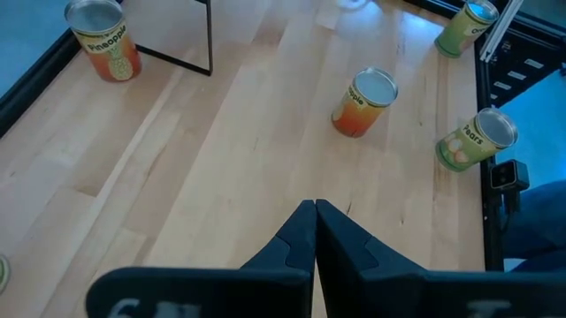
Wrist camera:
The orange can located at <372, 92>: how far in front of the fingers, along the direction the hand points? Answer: 32.4 centimetres.
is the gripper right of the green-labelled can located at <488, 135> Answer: No.
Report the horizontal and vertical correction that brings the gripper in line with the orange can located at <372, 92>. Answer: 11.4 centimetres right, 0.9 centimetres up.
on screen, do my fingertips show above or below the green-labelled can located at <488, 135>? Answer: Below.
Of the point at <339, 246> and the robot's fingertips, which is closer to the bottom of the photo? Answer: The point at <339, 246>.
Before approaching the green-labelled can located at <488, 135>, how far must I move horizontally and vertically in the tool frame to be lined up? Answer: 29.0 centimetres right, 5.1 centimetres down.
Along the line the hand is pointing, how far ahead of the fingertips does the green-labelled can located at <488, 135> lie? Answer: 31.3 centimetres.
